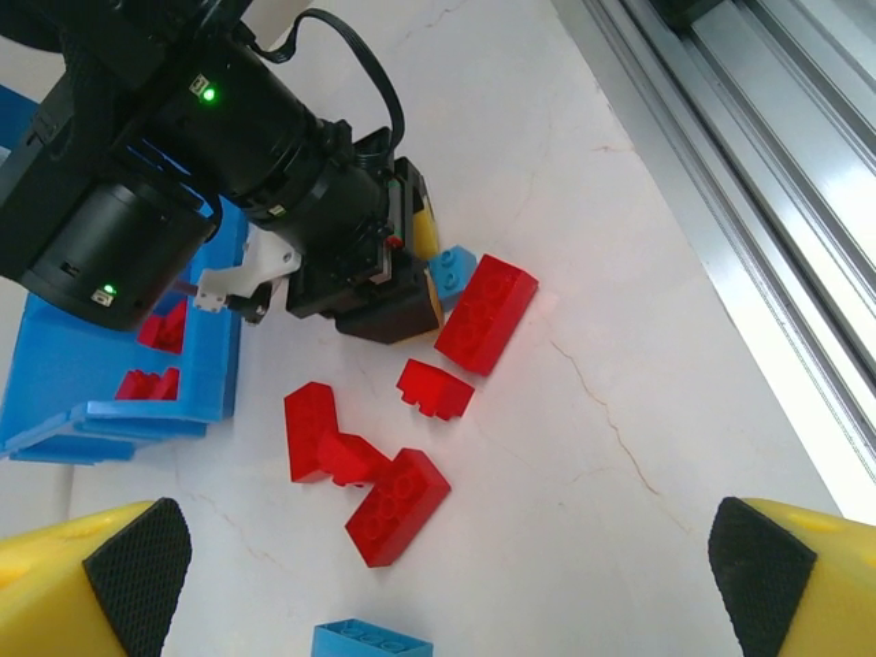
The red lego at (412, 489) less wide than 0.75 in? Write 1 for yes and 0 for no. 0
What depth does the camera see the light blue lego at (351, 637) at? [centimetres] around 30.2 cm
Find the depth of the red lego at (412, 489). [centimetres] around 30.3 cm
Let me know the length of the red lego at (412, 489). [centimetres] around 6.7 cm
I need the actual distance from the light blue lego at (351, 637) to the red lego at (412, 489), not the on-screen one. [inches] around 3.6 in
